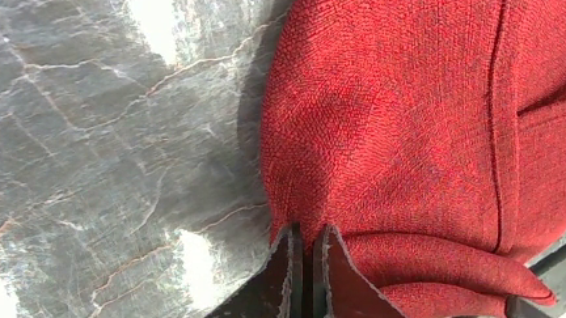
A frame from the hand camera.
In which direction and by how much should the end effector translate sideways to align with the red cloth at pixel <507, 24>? Right: 0.07 m
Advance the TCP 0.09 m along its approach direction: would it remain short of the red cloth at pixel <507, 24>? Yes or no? No
